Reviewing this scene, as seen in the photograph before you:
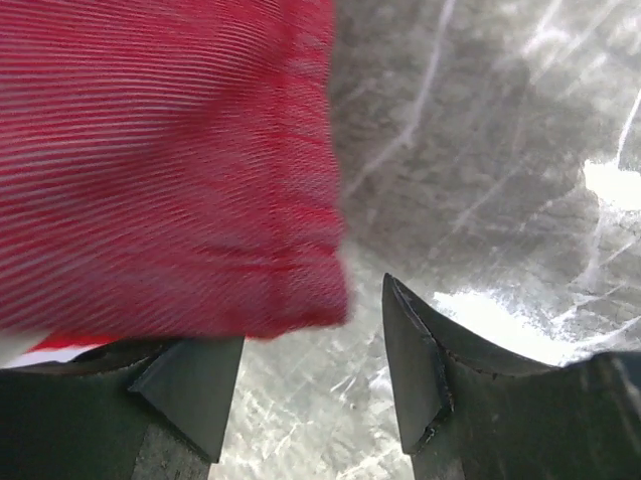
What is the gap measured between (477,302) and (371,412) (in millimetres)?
112

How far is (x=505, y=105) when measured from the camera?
20.2 cm

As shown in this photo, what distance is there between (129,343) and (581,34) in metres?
0.219

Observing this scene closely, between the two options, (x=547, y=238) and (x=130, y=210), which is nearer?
(x=130, y=210)

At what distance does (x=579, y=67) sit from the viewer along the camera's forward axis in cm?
17.7

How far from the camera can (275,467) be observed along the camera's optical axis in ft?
1.147

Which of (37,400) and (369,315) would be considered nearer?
(37,400)

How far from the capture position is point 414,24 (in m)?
0.246

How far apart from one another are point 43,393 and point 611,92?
0.217 metres

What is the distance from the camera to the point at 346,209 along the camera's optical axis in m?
0.287

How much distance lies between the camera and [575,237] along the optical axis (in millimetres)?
178

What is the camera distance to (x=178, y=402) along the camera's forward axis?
0.084m

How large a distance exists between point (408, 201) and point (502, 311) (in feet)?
0.281

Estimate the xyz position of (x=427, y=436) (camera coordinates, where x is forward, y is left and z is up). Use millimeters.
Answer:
(83, -23, -41)

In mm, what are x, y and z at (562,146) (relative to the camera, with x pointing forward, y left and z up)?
(182, -114, 44)

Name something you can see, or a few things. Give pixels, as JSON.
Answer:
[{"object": "red hem", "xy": [170, 159]}]

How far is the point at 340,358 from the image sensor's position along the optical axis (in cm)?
29.1

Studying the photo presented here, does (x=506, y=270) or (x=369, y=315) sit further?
(x=369, y=315)
